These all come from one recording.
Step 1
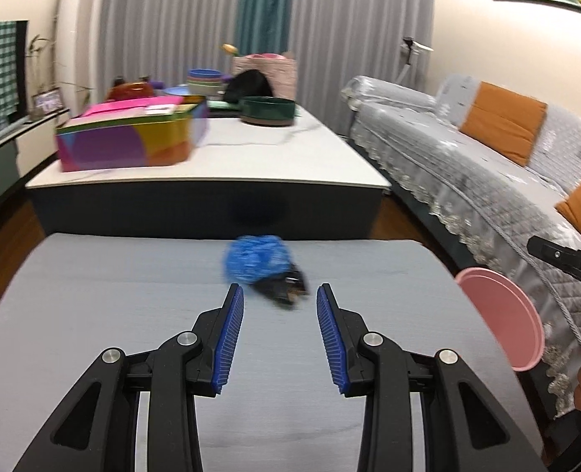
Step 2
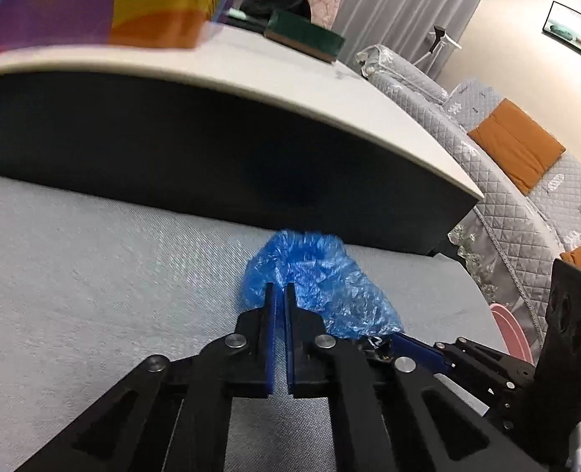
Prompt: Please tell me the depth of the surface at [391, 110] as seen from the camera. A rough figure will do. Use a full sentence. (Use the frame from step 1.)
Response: Looking through the camera, the surface at [391, 110] is about 1298 millimetres away.

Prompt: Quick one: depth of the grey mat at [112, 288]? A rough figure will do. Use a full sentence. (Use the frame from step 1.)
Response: The grey mat at [112, 288] appears at a camera distance of 259 millimetres.

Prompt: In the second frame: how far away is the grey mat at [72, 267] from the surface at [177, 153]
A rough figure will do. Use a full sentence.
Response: The straight-line distance between the surface at [177, 153] and the grey mat at [72, 267] is 94 millimetres.

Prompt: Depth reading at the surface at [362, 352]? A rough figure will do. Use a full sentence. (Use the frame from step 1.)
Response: The surface at [362, 352] lies at roughly 74 millimetres from the camera.

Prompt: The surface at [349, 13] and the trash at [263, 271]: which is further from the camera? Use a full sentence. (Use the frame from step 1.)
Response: Measured from the camera, the farther of the surface at [349, 13] and the trash at [263, 271] is the surface at [349, 13].

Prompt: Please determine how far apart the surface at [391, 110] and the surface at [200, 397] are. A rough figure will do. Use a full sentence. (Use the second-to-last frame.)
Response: The direct distance between the surface at [391, 110] and the surface at [200, 397] works out to 1567 millimetres.

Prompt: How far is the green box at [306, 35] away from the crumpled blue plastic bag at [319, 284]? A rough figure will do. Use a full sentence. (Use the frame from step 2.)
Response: The actual distance between the green box at [306, 35] and the crumpled blue plastic bag at [319, 284] is close to 398 millimetres.

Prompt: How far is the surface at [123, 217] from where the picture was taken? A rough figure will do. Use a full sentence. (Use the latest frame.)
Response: The range from the camera to the surface at [123, 217] is 144 millimetres.

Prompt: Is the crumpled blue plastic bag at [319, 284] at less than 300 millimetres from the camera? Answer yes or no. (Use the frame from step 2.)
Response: Yes.

